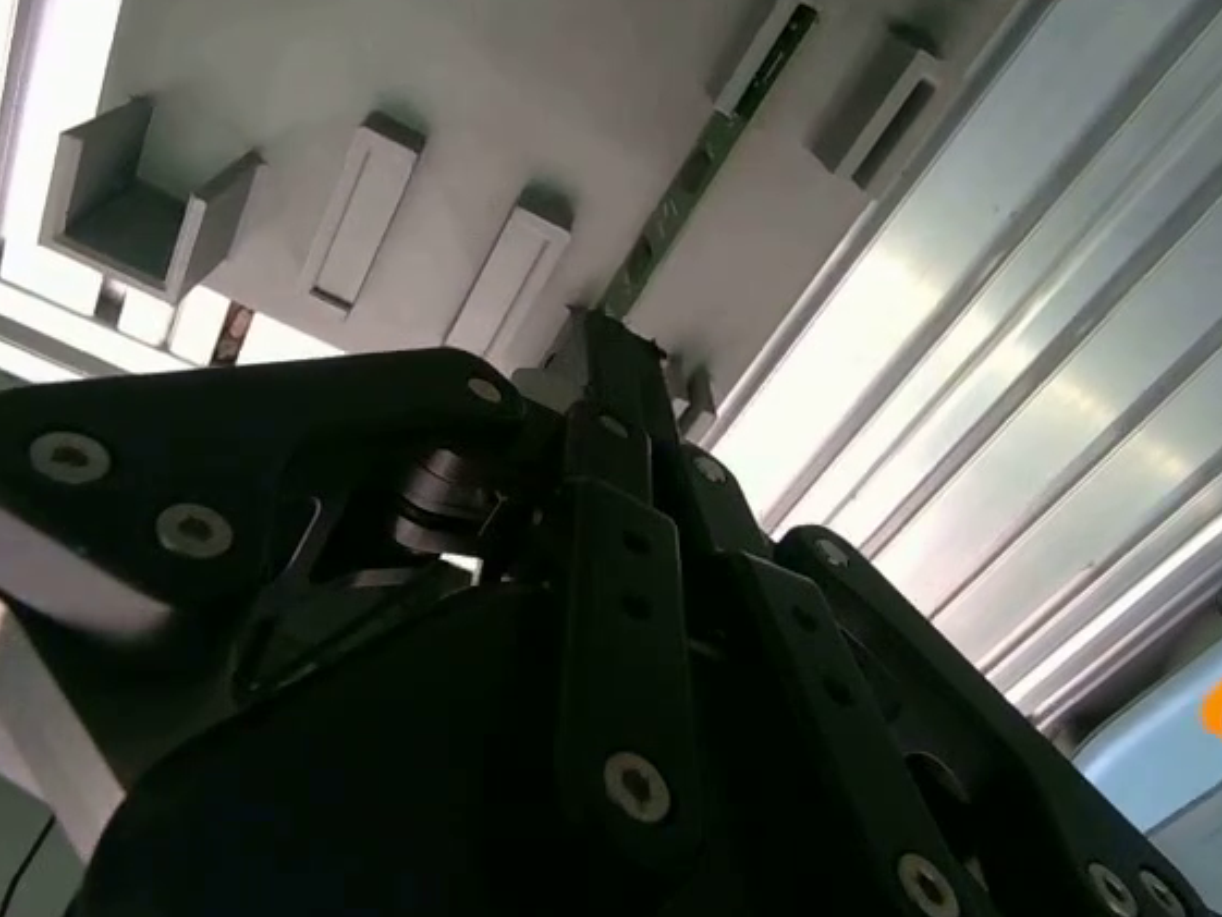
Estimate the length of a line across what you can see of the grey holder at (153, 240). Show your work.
Physical size ≈ 5.0 cm
Edge pixels: (57, 154), (235, 235)
Size in the image = √((235 - 57)² + (235 - 154)²) = 196 px
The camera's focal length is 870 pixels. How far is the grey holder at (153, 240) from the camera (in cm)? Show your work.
Depth = focal length · physical size / size in the image = 870 · 5.0 / 196 = 22.2 cm
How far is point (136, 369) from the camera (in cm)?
30.6
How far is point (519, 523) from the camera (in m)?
0.118
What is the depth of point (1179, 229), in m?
0.254
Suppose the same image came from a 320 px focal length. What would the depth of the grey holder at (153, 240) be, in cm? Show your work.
Depth = focal length · physical size / size in the image = 320 · 5.0 / 196 = 8.2 cm
